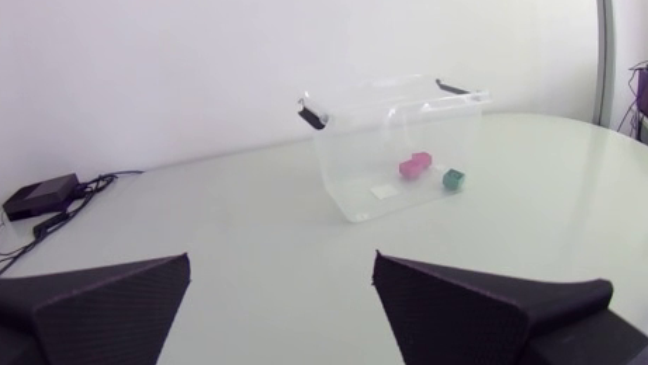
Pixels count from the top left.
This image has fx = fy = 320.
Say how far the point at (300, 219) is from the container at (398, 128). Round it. about 0.21 metres
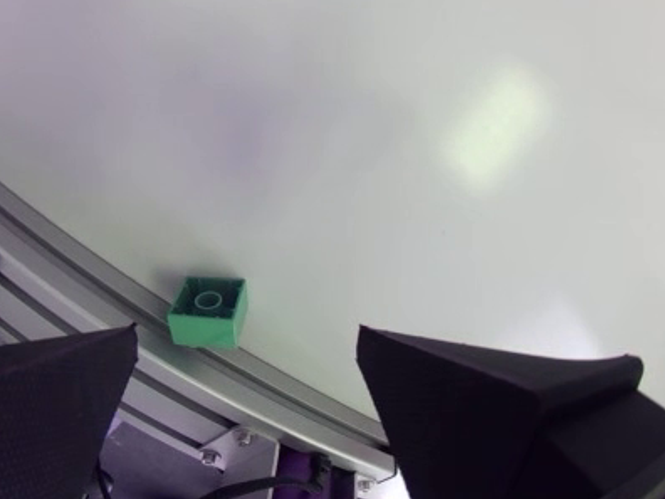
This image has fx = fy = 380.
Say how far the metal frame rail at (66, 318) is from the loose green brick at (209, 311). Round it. about 0.07 metres
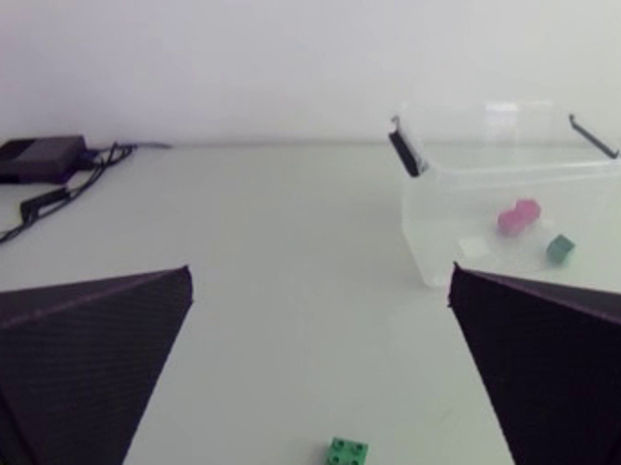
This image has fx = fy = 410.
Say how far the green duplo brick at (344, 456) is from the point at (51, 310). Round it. about 0.32 metres
